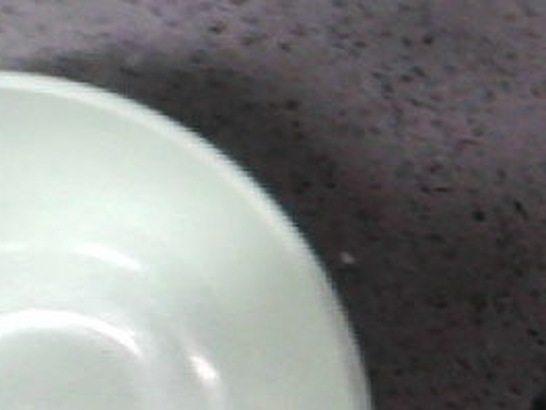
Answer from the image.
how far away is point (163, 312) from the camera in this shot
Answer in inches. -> 8.6 inches.
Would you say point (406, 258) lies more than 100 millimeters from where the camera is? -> Yes.
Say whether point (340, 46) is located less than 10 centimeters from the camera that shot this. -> No.
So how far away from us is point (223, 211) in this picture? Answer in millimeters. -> 180 millimeters.
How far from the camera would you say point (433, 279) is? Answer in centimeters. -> 22.4 centimeters.
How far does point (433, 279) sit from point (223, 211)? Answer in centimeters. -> 6.5 centimeters.
